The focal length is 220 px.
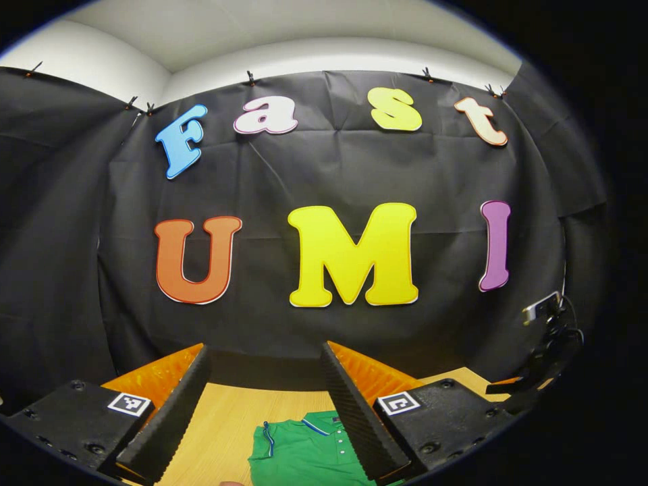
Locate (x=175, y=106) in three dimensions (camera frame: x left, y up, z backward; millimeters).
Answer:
(512, 594, -510)

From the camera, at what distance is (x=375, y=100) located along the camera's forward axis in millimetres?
541

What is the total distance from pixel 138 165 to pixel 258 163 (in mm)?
437

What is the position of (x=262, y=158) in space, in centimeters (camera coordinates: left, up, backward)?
(15.2, 25.5, -51.6)

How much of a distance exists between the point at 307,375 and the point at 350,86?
1014mm

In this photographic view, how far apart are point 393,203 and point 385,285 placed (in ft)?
0.747

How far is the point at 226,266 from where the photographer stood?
494 mm

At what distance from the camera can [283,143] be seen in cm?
52.2

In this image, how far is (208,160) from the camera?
0.510m

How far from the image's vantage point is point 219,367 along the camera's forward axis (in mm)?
482

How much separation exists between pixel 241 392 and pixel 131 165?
0.895m

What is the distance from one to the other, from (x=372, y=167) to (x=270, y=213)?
29.7 cm

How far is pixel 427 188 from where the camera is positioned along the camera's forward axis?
1.734 ft

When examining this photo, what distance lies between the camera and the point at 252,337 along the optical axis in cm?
49.1

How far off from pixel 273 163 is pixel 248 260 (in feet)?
0.951

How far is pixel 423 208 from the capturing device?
1.716 ft

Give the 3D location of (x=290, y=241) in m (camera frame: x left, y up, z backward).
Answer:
(0.078, 0.003, -0.504)

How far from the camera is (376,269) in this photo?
1.664ft
